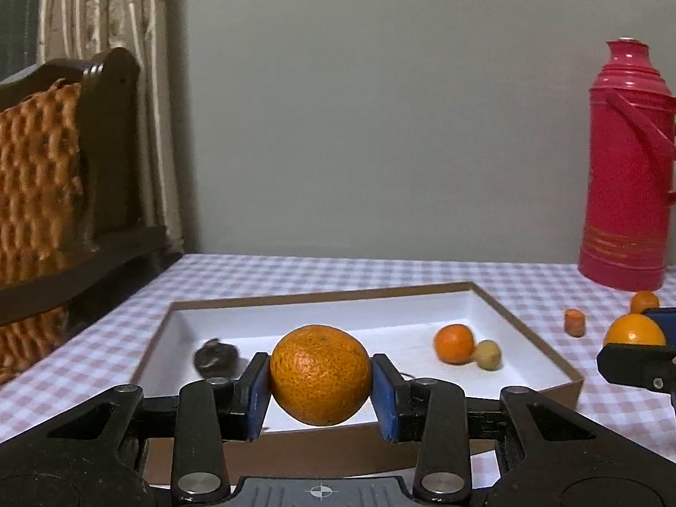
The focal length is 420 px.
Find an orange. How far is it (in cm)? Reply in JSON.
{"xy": [320, 369], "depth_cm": 13.2}
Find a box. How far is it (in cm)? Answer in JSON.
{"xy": [394, 321], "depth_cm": 44.6}
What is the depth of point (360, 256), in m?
0.737
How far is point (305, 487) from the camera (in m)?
0.061
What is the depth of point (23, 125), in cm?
61.4
